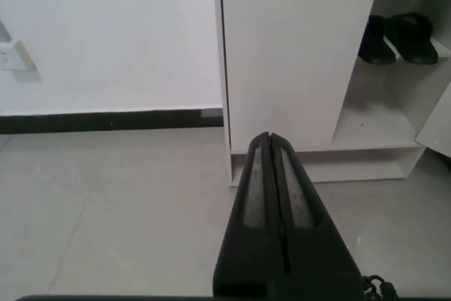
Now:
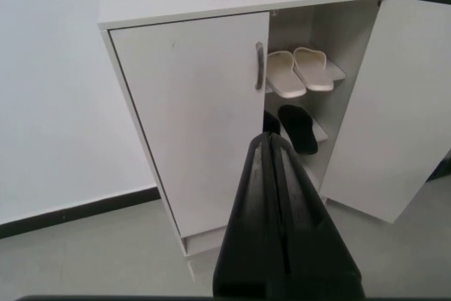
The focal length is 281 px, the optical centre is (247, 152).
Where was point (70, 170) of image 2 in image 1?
[127, 62]
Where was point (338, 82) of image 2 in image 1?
out of view
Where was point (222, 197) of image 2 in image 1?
[297, 99]
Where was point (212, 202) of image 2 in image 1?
[282, 103]
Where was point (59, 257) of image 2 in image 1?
[98, 160]
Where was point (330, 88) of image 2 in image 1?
out of view
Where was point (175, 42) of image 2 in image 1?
out of view
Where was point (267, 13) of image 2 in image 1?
out of view
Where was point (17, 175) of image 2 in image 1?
[74, 55]
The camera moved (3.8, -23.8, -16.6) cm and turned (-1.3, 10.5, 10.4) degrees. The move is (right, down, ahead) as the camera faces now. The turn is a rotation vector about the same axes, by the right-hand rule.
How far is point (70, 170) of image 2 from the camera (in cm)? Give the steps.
Match in image 1: (127, 62)
Lens distortion: small
Without the rotation = (127, 62) rotated by (1.3, -10.5, -10.4) degrees = (42, 76)
Disparity in y = 76 - 170 = -94 px
Pixels from centre = 76 - 152 = -76 px
Depth = (focal length × move down - pixels from centre × move ahead) / disparity = (281 × (-23.8) - (-76) × (-16.6)) / (-94) = (-6687.8 - 1261.6) / (-94) = -7949.4 / (-94) = 84.6 cm
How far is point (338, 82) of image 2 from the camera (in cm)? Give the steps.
Match in image 1: out of view, so can't triangulate
Estimated depth ≈ 68.0 cm
